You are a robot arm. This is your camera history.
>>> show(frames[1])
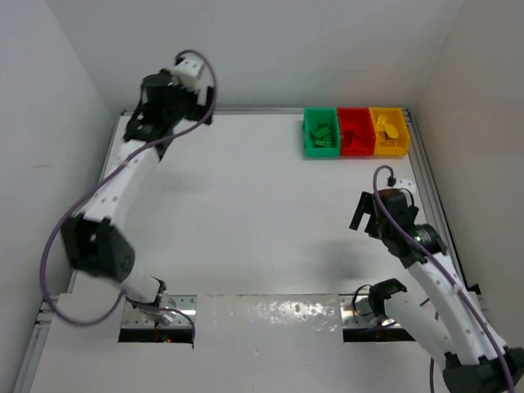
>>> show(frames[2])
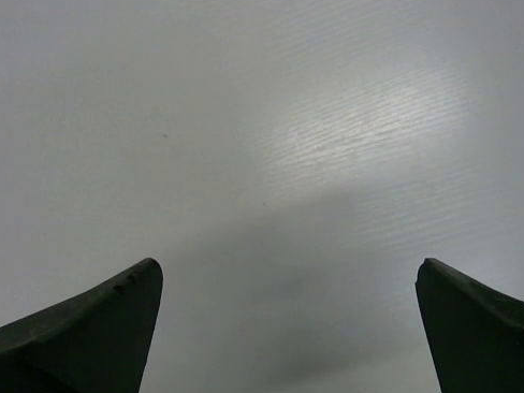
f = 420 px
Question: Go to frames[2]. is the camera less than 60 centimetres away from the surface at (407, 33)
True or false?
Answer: true

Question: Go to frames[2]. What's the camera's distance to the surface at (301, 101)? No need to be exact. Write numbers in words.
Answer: twenty-nine centimetres

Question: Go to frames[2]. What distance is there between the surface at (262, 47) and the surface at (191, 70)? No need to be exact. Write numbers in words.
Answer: five centimetres

